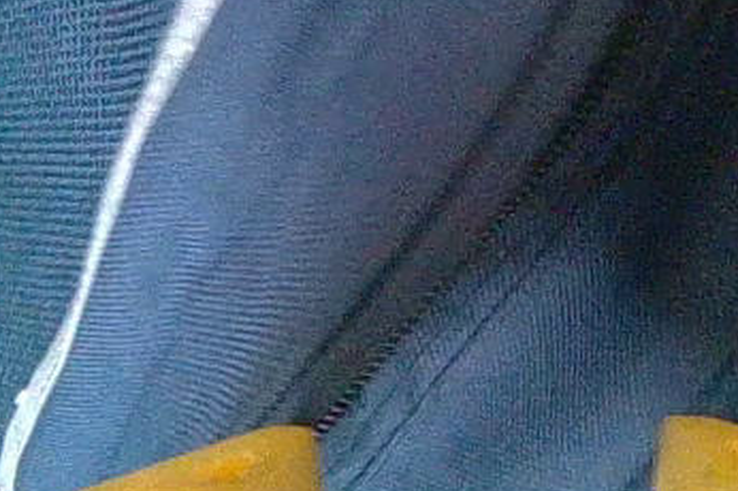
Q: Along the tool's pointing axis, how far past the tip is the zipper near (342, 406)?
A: Projected onto the approach axis, the distance from the fingertips to the zipper near (342, 406) comes to 3.2 centimetres.
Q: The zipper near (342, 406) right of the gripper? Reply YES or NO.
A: NO.
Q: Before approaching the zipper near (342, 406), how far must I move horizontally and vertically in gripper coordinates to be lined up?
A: In the gripper's own frame, pointing the fingers straight at the zipper near (342, 406) calls for a shift of 2.1 centimetres left and 2.2 centimetres down.
